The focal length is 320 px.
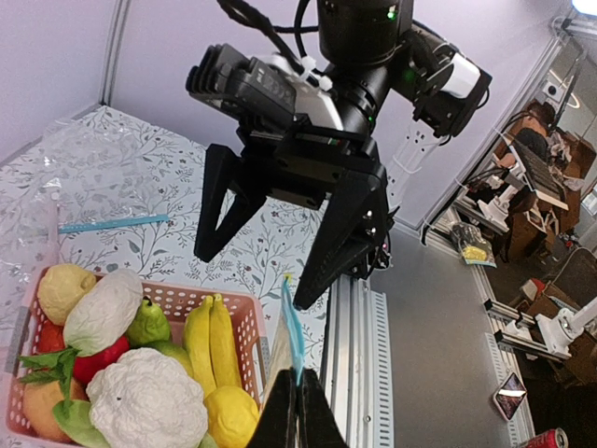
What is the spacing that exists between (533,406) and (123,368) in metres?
0.93

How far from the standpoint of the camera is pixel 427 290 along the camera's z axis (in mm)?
723

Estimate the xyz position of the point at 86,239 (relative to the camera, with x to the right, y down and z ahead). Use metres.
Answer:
(-0.343, 0.032, 0.444)

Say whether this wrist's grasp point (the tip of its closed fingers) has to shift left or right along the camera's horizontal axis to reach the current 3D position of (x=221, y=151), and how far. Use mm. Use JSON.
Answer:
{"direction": "left", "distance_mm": 50}

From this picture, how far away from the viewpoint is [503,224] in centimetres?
125.2

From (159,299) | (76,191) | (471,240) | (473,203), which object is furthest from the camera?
(473,203)

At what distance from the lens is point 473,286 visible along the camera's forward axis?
83.5 centimetres

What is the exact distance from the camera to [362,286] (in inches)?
25.13

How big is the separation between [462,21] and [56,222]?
3.008 ft

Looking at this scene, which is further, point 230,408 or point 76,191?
point 76,191

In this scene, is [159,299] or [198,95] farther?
[159,299]

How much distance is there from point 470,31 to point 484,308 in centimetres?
73.1

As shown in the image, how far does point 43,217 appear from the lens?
0.42 meters

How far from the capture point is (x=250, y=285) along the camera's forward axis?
1.733 ft

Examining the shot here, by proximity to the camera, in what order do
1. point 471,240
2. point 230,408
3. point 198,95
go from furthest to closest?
point 471,240 → point 230,408 → point 198,95

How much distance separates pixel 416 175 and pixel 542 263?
4356mm

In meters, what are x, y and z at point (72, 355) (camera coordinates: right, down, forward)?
(-0.199, 0.120, 0.218)

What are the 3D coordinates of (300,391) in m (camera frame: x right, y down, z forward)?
(0.002, 0.048, 0.081)

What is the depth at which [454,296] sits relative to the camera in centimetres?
75.2

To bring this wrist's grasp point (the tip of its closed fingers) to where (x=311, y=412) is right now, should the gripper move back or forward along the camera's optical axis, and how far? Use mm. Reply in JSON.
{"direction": "back", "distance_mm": 26}

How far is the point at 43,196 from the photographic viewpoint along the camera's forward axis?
45.0cm

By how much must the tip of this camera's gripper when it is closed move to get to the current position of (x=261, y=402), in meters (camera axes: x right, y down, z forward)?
(-0.040, 0.164, 0.239)

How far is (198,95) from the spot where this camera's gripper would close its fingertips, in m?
0.12

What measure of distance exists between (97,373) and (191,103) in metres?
0.72

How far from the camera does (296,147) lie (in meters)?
0.19

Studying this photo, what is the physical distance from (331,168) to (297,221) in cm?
53.7

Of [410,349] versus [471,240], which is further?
[471,240]
